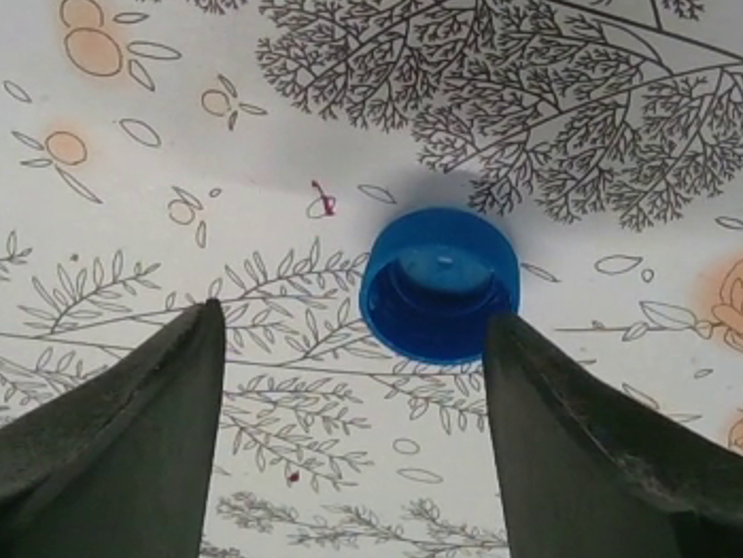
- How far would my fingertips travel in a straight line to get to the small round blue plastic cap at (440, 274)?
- Something like 2.6 cm.
